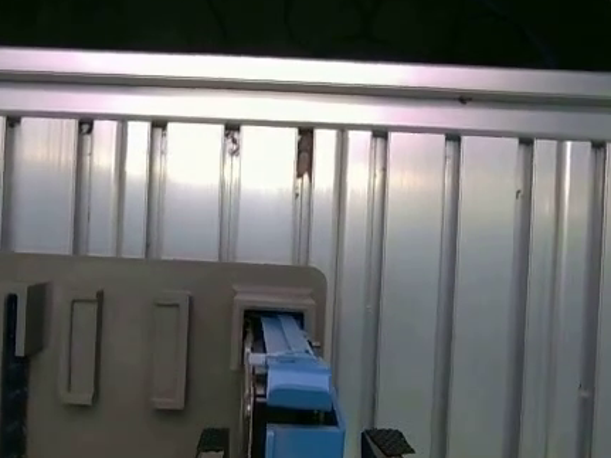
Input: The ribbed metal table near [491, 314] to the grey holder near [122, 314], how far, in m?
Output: 0.198
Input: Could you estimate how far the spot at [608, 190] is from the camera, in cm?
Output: 31.9
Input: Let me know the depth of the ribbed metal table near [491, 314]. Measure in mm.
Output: 314
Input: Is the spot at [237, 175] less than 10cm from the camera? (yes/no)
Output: no
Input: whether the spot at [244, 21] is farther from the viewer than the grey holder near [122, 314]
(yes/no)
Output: yes
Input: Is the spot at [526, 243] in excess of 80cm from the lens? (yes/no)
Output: no
